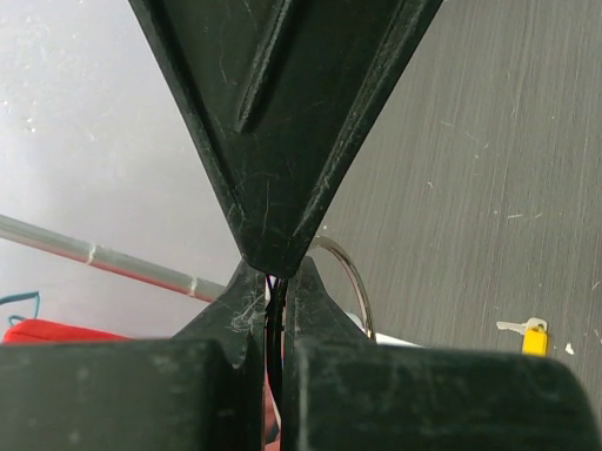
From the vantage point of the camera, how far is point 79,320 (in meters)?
0.682

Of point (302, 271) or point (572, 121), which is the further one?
point (572, 121)

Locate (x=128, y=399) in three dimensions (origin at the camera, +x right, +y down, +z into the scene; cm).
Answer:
(-1.2, 1.2, 3.3)

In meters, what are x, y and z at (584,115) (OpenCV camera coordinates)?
(0.307, -0.119, 0.503)

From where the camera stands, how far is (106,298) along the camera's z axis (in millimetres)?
705

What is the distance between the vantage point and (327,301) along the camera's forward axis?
0.335 ft

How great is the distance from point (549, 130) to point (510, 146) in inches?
1.79

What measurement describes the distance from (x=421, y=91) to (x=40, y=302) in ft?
2.140

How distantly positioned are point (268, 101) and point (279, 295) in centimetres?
4.4

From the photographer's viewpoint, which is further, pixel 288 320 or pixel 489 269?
pixel 489 269

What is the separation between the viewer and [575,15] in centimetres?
55.3

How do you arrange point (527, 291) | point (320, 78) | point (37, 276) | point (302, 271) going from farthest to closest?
1. point (37, 276)
2. point (527, 291)
3. point (302, 271)
4. point (320, 78)

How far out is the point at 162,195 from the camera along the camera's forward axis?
0.757 metres

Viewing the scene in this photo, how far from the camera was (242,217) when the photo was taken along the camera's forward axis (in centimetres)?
9.5

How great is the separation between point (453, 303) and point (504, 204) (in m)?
0.129

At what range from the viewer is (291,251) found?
99 mm

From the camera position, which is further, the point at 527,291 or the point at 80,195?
the point at 80,195

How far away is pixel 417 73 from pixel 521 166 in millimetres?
271

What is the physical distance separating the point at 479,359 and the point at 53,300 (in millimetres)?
737

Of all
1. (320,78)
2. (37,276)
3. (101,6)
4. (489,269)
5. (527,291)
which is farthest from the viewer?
(101,6)

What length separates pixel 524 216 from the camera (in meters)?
0.517

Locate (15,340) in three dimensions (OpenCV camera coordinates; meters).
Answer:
(-0.321, 0.129, 0.505)

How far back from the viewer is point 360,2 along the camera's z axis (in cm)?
8.0
